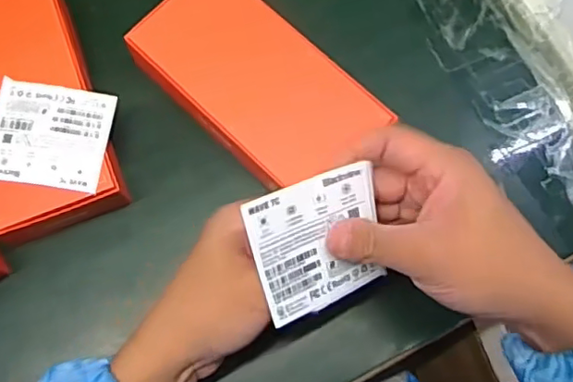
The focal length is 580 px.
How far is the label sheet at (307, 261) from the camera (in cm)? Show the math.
Edge pixels: (253, 261), (376, 219)
True size ~ 7.2 cm
Apparent size = sqrt((376 - 253)**2 + (261 - 219)**2) = 130 px
Depth = focal length * true size / apparent size = 580 * 7.2 / 130 = 32.1 cm
